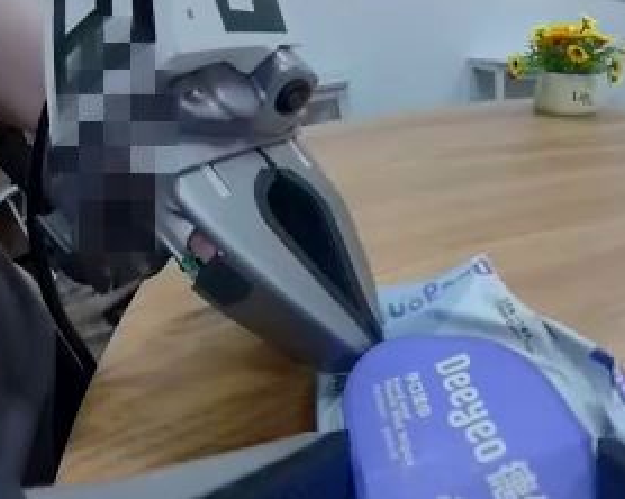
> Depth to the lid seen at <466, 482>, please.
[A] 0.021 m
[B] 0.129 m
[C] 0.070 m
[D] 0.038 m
[C]
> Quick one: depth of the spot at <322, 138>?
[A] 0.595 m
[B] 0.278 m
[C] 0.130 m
[A]
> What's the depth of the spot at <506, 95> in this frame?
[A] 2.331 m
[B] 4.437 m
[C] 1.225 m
[A]
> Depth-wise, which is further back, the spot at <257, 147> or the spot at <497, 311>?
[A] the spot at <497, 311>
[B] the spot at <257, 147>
[B]
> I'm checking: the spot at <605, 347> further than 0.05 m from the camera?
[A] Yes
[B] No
[A]
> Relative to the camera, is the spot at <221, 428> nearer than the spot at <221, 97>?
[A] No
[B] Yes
[A]
